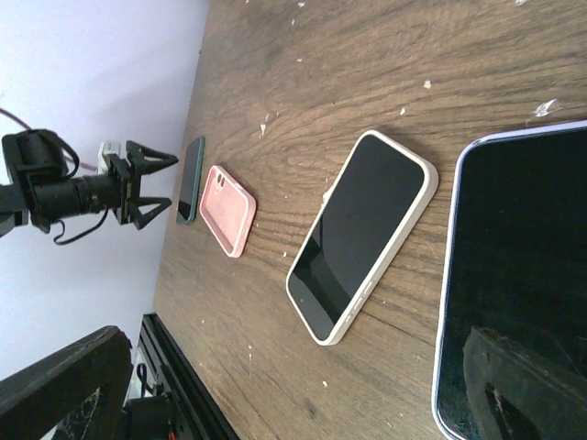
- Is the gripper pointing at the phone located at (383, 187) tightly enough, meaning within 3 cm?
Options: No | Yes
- No
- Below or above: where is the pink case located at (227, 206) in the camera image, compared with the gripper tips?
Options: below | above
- above
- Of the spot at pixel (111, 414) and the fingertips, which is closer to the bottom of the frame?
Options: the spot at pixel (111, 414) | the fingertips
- the spot at pixel (111, 414)
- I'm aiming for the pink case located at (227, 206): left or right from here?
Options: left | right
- left
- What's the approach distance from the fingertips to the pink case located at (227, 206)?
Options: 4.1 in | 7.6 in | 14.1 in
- 14.1 in
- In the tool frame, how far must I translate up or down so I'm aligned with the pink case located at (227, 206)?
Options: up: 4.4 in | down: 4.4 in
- down: 4.4 in
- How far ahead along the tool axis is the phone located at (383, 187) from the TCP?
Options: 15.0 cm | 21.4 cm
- 15.0 cm
